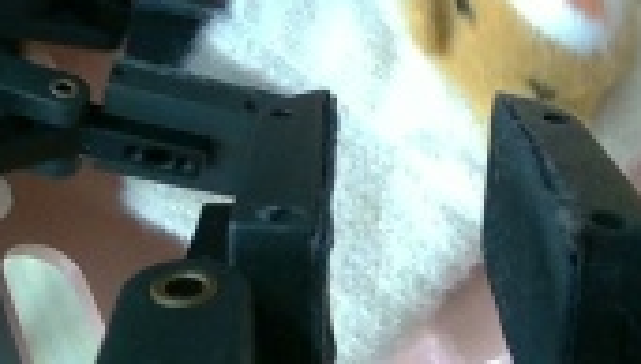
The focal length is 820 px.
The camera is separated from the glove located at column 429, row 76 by 16.1 cm.
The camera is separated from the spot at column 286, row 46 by 17.4 cm.
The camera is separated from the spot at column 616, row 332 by 7.5 cm.
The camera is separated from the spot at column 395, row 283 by 18.1 cm.
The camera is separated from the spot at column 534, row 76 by 14.9 cm.
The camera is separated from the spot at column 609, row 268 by 7.4 cm.
